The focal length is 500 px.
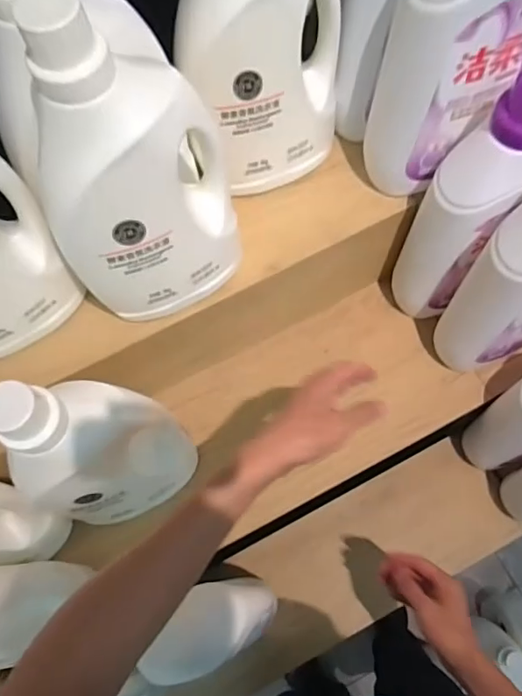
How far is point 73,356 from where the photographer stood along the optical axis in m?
0.64

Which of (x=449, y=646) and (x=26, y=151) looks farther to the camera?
(x=26, y=151)

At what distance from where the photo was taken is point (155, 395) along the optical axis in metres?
0.78

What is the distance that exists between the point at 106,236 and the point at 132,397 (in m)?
0.16

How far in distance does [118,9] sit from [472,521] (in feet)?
2.59

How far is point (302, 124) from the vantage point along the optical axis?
0.67 meters

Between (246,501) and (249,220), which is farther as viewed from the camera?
(249,220)

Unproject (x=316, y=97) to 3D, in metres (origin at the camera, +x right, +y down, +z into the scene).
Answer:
(0.072, -0.289, 0.675)

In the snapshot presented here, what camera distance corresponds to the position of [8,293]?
0.58 metres

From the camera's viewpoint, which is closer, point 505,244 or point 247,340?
point 505,244

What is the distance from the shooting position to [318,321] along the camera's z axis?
0.78 metres

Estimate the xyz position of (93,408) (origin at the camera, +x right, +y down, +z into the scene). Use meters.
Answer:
(-0.160, 0.065, 0.488)

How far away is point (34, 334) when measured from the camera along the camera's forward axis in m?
0.64

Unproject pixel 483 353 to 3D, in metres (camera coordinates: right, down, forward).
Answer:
(0.312, 0.015, 0.688)

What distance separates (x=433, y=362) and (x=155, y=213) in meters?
0.46

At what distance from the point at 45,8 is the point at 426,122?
0.39m

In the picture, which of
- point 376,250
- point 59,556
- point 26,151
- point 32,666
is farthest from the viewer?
point 376,250

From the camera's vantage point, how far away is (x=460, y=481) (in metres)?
0.79

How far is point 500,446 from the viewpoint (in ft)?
2.40

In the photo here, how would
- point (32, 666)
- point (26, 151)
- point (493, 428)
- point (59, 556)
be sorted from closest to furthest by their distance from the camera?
point (32, 666) < point (26, 151) < point (59, 556) < point (493, 428)

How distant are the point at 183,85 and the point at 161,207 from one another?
3.96 inches

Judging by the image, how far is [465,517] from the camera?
0.76 meters

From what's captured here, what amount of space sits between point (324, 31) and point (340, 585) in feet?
2.38
